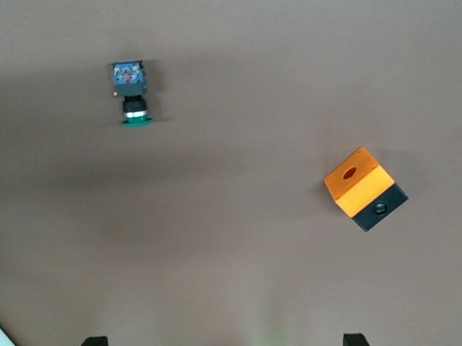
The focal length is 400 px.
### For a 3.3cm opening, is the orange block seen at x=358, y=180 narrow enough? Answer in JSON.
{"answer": false}

